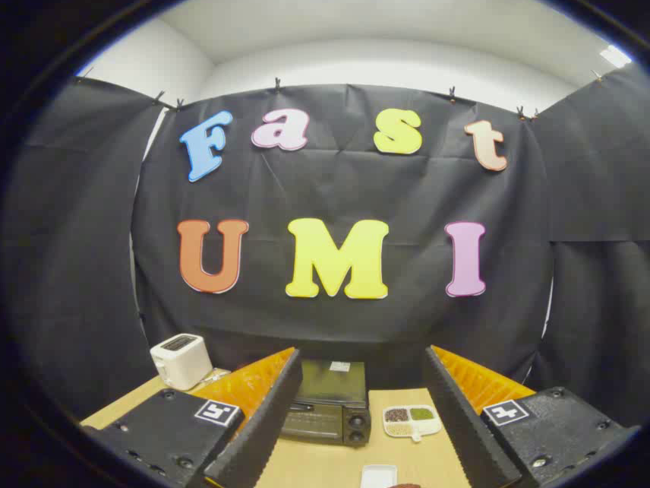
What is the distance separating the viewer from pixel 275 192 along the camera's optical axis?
2.703ft

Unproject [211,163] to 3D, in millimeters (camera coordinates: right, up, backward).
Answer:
(-461, 365, -843)

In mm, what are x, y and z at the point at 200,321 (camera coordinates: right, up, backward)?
(-469, -309, -772)

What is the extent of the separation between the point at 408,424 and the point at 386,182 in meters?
0.855

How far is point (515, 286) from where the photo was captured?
2.192 feet

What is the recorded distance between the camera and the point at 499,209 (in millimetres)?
689

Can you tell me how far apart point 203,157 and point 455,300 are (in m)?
1.130

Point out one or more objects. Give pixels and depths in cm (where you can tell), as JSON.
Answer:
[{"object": "small divided dish", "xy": [412, 421], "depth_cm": 43.9}, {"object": "wooden table", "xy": [320, 480]}, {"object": "toaster oven", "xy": [326, 412], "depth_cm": 35.0}, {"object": "white rectangular tray", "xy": [377, 480]}, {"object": "white pop-up toaster", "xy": [181, 360], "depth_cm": 54.1}]

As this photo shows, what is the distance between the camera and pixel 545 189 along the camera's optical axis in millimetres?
661

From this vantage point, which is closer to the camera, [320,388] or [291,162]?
[320,388]

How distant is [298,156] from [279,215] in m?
0.255

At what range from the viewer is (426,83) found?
30.89 inches

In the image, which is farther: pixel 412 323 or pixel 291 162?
pixel 291 162

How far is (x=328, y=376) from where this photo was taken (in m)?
0.485

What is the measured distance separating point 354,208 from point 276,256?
314 millimetres

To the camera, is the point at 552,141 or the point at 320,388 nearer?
the point at 320,388

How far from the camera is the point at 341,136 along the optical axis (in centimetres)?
81.6

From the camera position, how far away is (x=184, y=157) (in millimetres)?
854
